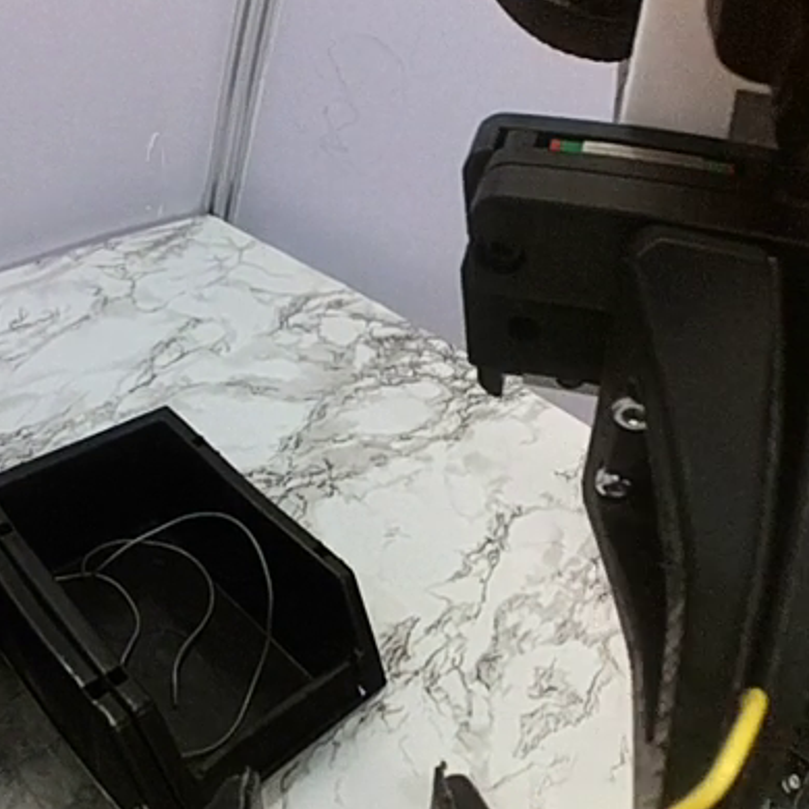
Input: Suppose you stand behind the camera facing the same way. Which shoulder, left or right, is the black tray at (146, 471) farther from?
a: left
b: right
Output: b
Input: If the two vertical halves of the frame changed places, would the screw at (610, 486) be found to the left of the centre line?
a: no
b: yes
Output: b
